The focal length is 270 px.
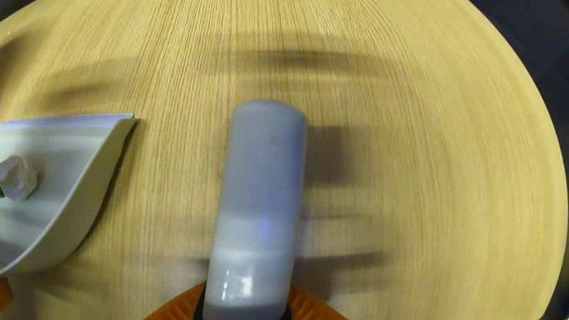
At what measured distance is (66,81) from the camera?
6.75 inches

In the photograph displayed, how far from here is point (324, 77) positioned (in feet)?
0.616

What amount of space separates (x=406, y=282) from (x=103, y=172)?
220 millimetres

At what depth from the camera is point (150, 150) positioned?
0.159m

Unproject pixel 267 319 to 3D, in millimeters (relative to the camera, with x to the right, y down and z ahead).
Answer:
(-4, 78, 94)

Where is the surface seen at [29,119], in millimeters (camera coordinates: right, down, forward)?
(-234, -51, 155)

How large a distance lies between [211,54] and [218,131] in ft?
0.255

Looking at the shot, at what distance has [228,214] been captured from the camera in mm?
107

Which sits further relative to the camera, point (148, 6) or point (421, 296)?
point (148, 6)

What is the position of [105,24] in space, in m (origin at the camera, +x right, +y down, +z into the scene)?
(-0.182, -0.177, 0.199)

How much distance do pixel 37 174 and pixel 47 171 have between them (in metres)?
0.013

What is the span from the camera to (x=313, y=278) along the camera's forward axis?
0.143 meters

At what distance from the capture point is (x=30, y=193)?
13.6cm

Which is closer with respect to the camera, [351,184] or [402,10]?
[351,184]

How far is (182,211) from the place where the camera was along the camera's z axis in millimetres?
148

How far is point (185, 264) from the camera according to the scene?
13.8 centimetres

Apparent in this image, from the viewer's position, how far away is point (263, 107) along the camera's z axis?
0.392ft

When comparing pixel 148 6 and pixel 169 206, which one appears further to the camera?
pixel 148 6

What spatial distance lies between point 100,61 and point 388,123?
0.249 m

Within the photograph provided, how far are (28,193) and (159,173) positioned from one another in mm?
124

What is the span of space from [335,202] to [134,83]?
17.9 cm
